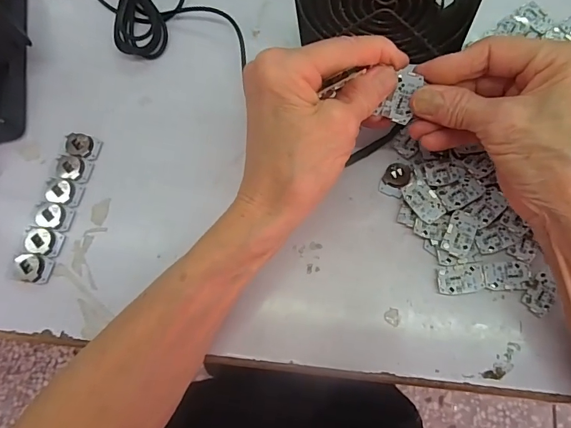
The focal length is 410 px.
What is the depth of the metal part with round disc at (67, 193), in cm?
28.8
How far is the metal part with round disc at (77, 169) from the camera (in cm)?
29.3
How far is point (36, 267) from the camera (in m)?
0.268
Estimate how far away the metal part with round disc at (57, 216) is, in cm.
28.3
